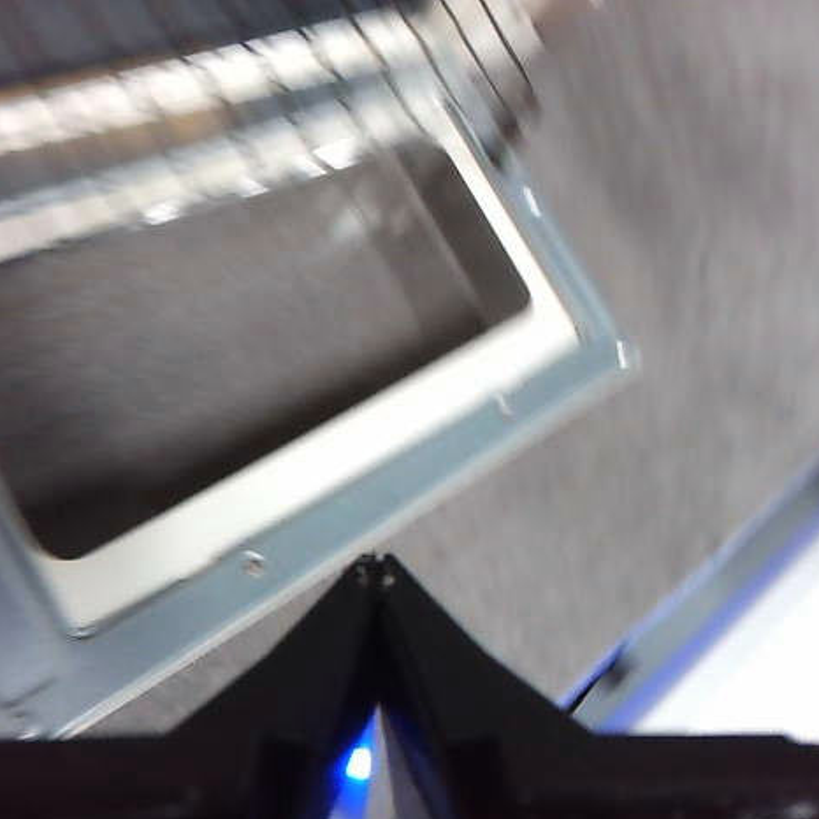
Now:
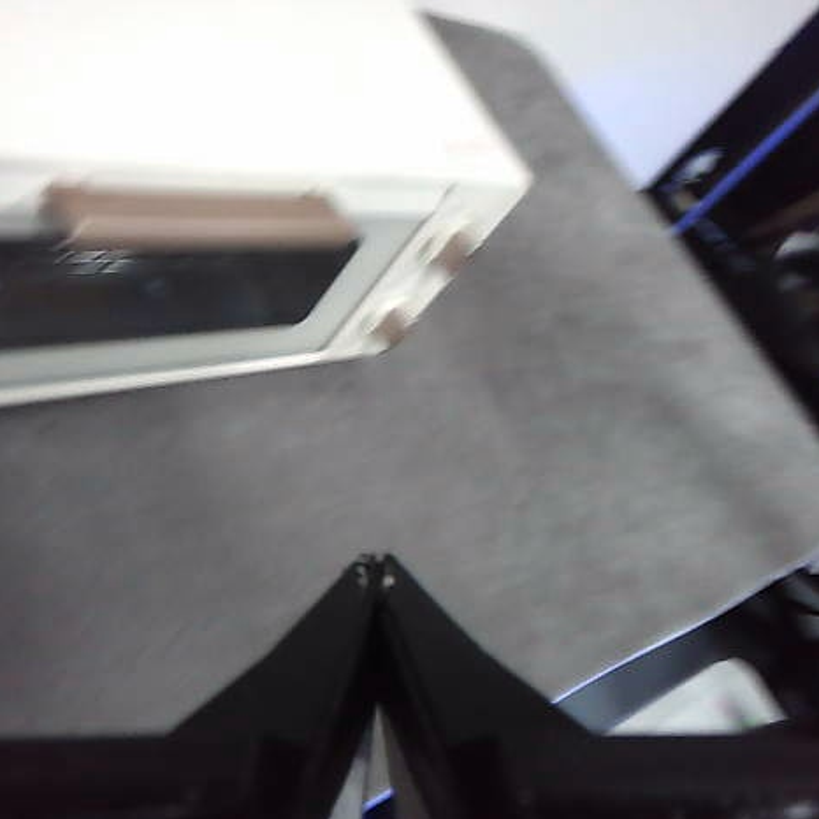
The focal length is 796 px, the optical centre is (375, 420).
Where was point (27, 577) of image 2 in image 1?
[104, 459]
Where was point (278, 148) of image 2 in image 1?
out of view
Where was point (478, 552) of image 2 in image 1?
[660, 341]
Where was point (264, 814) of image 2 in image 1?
on the gripper
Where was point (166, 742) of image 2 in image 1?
on the gripper
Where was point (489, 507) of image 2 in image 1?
[666, 277]
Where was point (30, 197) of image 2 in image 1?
out of view
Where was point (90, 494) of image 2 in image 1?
[164, 326]
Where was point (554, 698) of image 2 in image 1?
[760, 514]
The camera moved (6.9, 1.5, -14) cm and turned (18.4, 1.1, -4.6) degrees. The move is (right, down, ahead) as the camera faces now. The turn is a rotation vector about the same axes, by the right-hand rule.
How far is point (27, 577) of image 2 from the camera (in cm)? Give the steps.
In image 1: (104, 459)
Lens distortion: small
Without the rotation = (104, 459) rotated by (-18.4, -1.1, 4.6) degrees = (55, 705)
Shift in y = 705 - 577 = 128 px
Pixels from centre = 705 - 420 = 285 px
Depth = (focal length * move down - pixels from centre * move ahead) / shift = (796 * 1.5 - 285 * (-14)) / 128 = (1194 - (-3990)) / 128 = 5184 / 128 = 40.5 cm
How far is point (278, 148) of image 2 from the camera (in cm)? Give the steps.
In image 1: out of view, so can't triangulate
Depth by eye ≈ 35.0 cm
